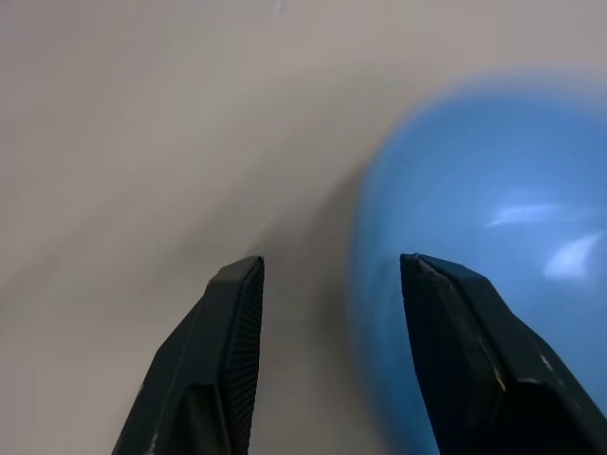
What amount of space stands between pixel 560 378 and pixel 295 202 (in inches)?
3.84

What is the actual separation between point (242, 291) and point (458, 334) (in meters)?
0.042

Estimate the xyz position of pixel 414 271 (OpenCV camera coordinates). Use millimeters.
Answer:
(28, 11, 91)

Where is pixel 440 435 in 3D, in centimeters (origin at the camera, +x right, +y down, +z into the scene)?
(2.8, 4.1, 7.3)

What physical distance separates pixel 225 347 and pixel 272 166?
94 millimetres

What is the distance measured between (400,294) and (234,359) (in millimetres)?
47

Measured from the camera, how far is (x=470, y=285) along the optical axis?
0.073 metres

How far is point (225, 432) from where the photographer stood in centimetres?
6.4

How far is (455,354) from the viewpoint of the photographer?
6.7 cm

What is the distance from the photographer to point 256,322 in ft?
0.289

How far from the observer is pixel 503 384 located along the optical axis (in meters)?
0.058

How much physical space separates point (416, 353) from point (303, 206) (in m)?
0.067

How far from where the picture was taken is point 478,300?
7.0 centimetres

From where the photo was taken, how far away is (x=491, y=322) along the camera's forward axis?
0.065 metres

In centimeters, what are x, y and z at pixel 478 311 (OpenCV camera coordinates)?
(3.3, 1.5, 6.7)

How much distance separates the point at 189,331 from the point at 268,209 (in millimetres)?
75

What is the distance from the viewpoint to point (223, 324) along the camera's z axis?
0.068 m

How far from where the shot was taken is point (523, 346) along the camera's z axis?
0.061 metres
